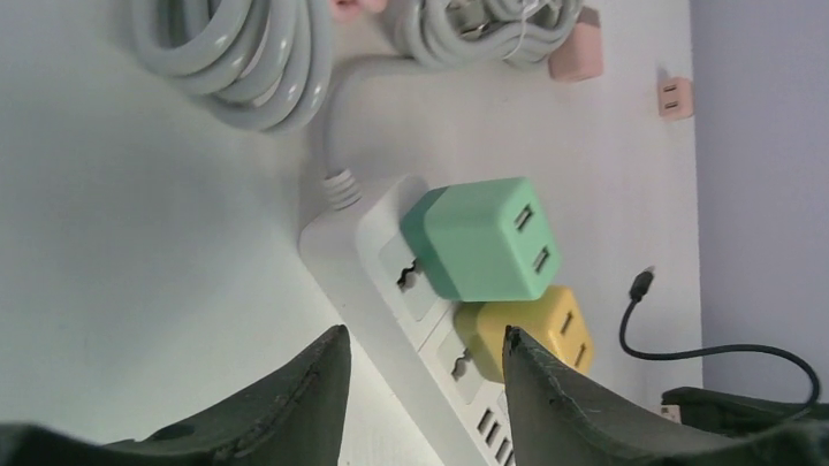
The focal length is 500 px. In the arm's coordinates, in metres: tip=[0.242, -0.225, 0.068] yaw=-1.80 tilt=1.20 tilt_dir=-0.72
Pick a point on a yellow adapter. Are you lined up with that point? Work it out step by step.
Yellow adapter: pixel (548, 316)
Where the gripper would land, going straight down: (304, 333)
Gap right in the picture ~ 0.054 m
Gap up in the picture ~ 0.006 m
Picture right, in the arm's axes = (cos(yaw), sin(yaw)) = (cos(-1.80), sin(-1.80)) = (-0.227, -0.974)
Picture up, in the arm's axes = (-sin(yaw), cos(yaw)) = (0.974, -0.227)
Move = gap right * picture right + gap up * picture up = 0.054 * (-0.227, -0.974) + 0.006 * (0.974, -0.227) = (-0.006, -0.054) m
New position = tip + move = (0.242, -0.225) + (-0.006, -0.054) = (0.236, -0.279) m
Distance to move = sqrt((-0.006)**2 + (-0.054)**2) = 0.054 m
Lined up (within 0.02 m)? 0.054 >= 0.02, so no
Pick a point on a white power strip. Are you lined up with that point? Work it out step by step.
White power strip: pixel (358, 258)
Where the gripper would land, going straight down: (304, 333)
Gap right in the picture ~ 0.000 m
Gap up in the picture ~ 0.027 m
Picture right, in the arm's axes = (cos(yaw), sin(yaw)) = (cos(-1.80), sin(-1.80)) = (-0.227, -0.974)
Picture up, in the arm's axes = (-sin(yaw), cos(yaw)) = (0.974, -0.227)
Move = gap right * picture right + gap up * picture up = 0.000 * (-0.227, -0.974) + 0.027 * (0.974, -0.227) = (0.026, -0.006) m
New position = tip + move = (0.242, -0.225) + (0.026, -0.006) = (0.268, -0.231) m
Distance to move = sqrt(0.026**2 + (-0.006)**2) = 0.027 m
Lined up (within 0.02 m)? 0.027 >= 0.02, so no
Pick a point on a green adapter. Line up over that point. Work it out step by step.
Green adapter: pixel (477, 235)
Where the gripper would land, going straight down: (304, 333)
Gap right in the picture ~ 0.019 m
Gap up in the picture ~ 0.033 m
Picture right, in the arm's axes = (cos(yaw), sin(yaw)) = (cos(-1.80), sin(-1.80)) = (-0.227, -0.974)
Picture up, in the arm's axes = (-sin(yaw), cos(yaw)) = (0.974, -0.227)
Move = gap right * picture right + gap up * picture up = 0.019 * (-0.227, -0.974) + 0.033 * (0.974, -0.227) = (0.028, -0.026) m
New position = tip + move = (0.242, -0.225) + (0.028, -0.026) = (0.270, -0.251) m
Distance to move = sqrt(0.028**2 + (-0.026)**2) = 0.038 m
Lined up to begin with (within 0.02 m)? 0.038 >= 0.02, so no
